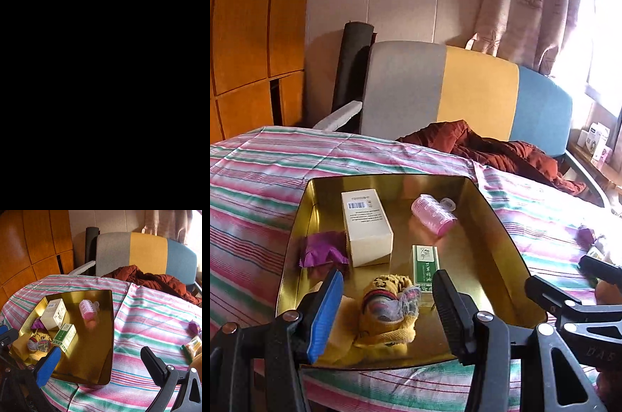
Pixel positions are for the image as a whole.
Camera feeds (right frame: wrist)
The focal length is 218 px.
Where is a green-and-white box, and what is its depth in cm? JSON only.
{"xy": [425, 265], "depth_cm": 24.1}
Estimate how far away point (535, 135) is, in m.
0.865
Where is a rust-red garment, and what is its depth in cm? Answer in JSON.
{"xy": [497, 149], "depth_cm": 61.6}
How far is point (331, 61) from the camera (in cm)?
107.6
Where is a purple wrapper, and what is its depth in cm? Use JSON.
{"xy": [321, 252], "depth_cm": 25.5}
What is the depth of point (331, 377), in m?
0.170
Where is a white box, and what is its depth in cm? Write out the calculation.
Position in the image: (369, 233)
Endpoints: (346, 230), (389, 224)
Size in pixels = √((389 − 346)² + (230 − 224)²) = 43 px
Real size ≈ 5.3 cm
Depth = focal length × real size / size in pixels = 218 × 5.3 / 43 = 26.9 cm
